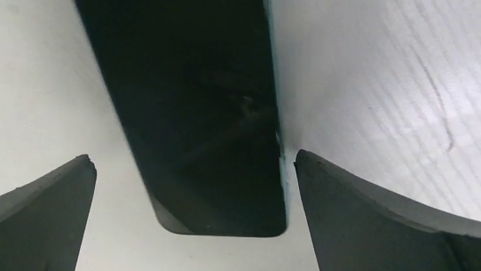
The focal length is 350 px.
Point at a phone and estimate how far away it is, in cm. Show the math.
Position in the image: (183, 86)
Endpoints: (114, 107), (274, 82)
Size in pixels = √((274 − 114)² + (107 − 82)²) = 162 px
Physical size ≈ 6.9 cm
Depth = focal length × physical size / size in pixels = 350 × 6.9 / 162 = 14.9 cm
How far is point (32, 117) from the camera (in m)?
0.18
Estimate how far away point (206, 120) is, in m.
0.14
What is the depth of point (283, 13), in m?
0.12
